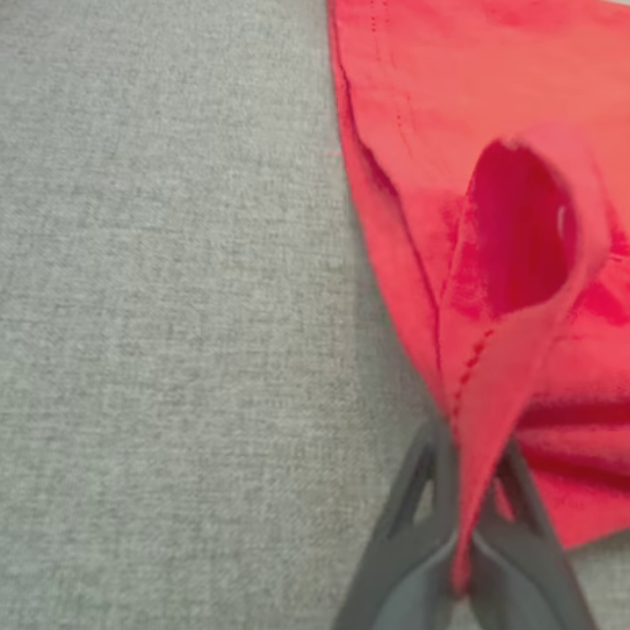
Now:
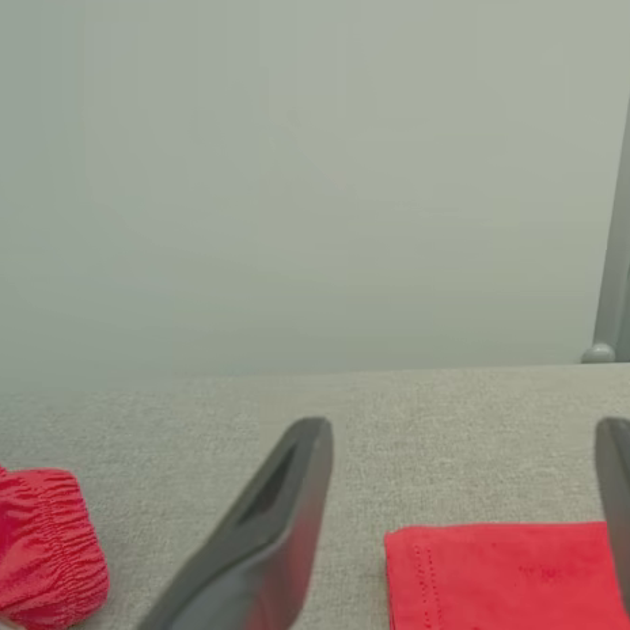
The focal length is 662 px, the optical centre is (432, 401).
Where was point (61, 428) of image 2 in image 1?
out of view
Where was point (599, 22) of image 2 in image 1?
out of view
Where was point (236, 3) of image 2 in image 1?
out of view
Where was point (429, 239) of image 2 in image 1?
out of view
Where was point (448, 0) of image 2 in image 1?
out of view
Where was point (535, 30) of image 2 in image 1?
out of view
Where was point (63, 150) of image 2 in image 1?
out of view
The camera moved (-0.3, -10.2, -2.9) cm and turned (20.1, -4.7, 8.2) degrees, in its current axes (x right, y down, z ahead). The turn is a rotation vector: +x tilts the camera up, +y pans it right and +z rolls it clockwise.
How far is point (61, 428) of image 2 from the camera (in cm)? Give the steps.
In image 1: out of view, so can't triangulate
Depth: about 37.4 cm
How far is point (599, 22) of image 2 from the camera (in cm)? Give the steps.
In image 1: out of view, so can't triangulate
Depth: about 60.5 cm
